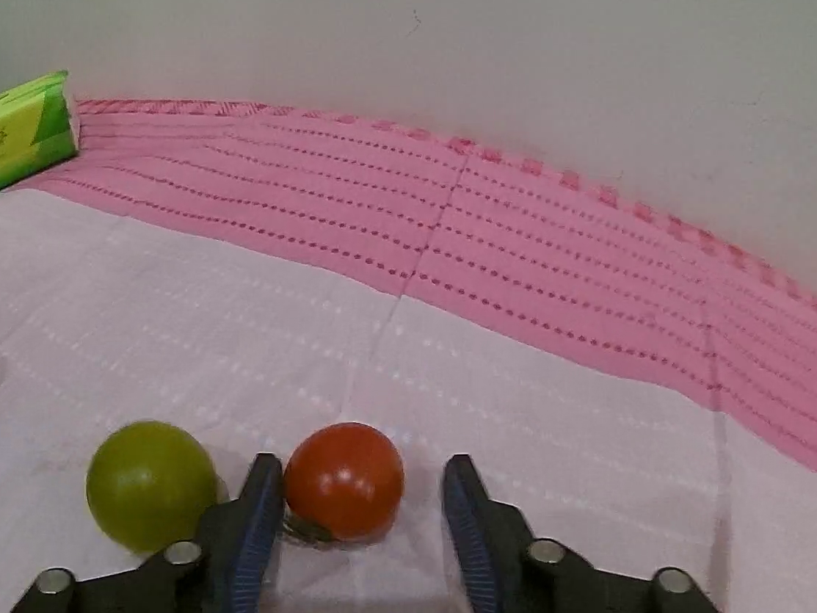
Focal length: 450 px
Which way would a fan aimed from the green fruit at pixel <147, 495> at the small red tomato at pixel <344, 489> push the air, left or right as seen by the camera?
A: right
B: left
A
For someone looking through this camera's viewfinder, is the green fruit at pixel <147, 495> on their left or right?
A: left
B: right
A
